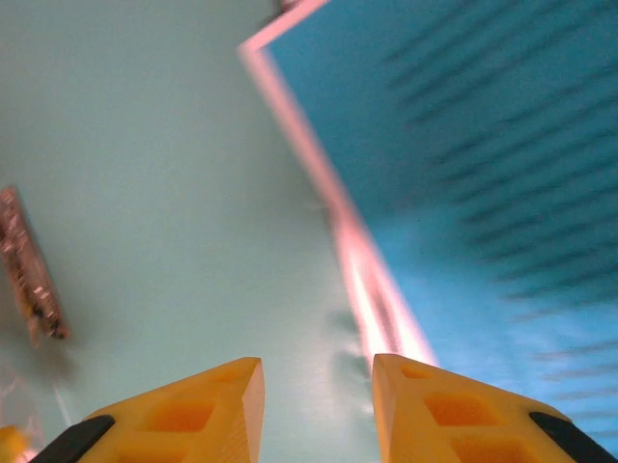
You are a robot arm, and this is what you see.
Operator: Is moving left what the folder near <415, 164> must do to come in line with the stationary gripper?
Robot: Yes.
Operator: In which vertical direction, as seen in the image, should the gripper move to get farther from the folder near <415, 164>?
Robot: down
